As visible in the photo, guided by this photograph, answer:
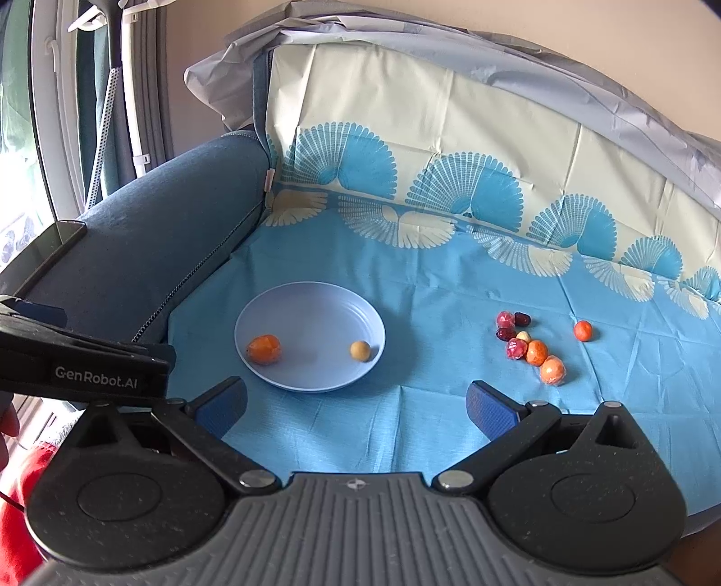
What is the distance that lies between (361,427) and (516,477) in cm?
32.9

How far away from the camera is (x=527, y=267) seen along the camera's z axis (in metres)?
0.653

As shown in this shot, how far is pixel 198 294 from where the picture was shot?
1.604 ft

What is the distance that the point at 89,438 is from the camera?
0.206 feet

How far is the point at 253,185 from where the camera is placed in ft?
2.156

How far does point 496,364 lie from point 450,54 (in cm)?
61.0

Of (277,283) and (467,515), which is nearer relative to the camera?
(467,515)

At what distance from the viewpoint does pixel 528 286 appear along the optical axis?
60.4cm

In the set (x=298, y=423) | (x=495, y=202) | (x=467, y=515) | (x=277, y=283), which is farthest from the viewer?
(x=495, y=202)

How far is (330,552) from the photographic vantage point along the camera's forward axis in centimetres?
4.0

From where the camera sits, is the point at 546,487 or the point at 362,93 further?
the point at 362,93

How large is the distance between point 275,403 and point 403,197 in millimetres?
540

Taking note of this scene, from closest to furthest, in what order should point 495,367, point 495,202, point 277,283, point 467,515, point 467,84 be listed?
1. point 467,515
2. point 495,367
3. point 277,283
4. point 467,84
5. point 495,202

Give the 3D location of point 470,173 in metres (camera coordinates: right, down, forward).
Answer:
(0.249, -0.284, 0.681)

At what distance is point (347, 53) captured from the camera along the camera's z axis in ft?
1.943

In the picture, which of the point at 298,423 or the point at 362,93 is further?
the point at 362,93

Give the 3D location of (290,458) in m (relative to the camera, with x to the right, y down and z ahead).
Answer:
(-0.072, 0.166, 0.326)

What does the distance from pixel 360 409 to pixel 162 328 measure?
293 mm

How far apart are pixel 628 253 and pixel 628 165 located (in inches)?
9.42

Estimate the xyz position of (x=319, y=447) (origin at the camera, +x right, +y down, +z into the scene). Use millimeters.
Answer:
(-42, 156, 339)

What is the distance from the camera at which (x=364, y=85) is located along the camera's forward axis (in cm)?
62.3

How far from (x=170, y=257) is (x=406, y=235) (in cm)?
46.9

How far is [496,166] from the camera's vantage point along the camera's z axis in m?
0.664
